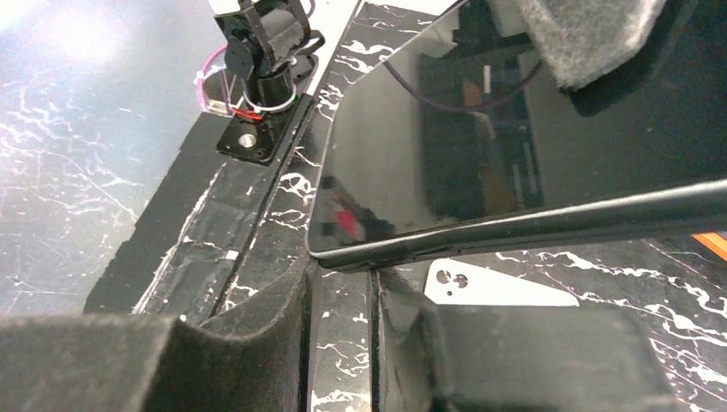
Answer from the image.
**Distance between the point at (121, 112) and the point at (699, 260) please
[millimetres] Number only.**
707

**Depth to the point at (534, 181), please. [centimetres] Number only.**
6.7

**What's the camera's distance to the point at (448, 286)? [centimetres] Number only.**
37.4

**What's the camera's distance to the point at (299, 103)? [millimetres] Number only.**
488

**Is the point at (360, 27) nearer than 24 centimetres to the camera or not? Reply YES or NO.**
NO

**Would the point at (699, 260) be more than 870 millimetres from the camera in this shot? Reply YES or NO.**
NO

